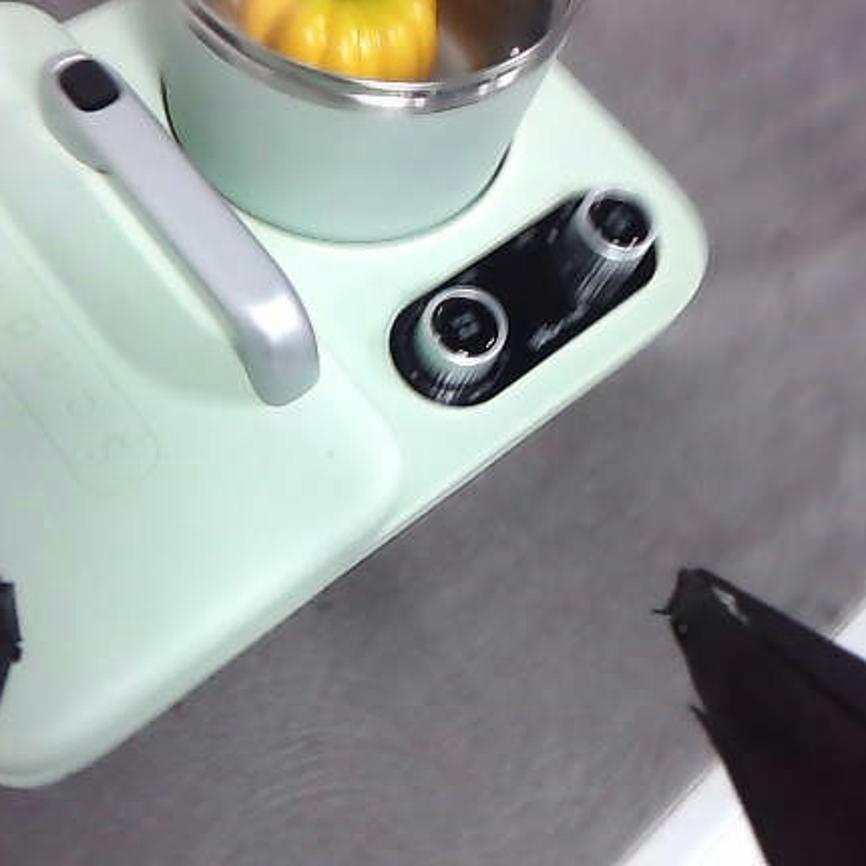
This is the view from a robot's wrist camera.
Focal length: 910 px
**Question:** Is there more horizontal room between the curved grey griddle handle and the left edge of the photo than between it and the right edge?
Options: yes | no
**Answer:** no

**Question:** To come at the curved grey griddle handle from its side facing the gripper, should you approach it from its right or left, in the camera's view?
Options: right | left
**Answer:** right

